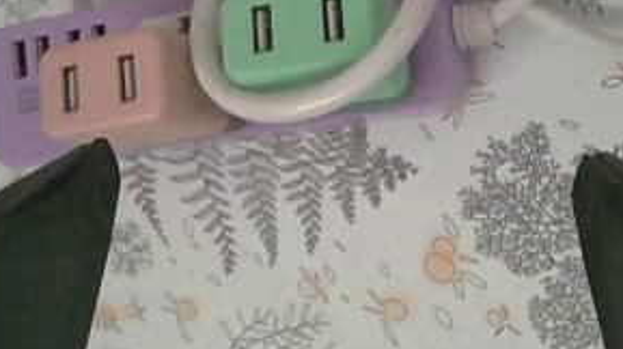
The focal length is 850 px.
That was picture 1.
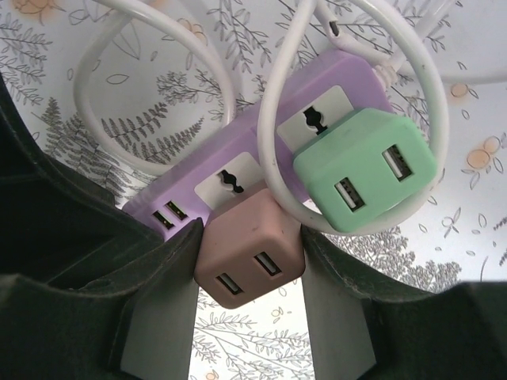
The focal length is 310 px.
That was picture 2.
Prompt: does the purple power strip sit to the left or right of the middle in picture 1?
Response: left

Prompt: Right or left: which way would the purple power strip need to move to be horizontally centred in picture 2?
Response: left

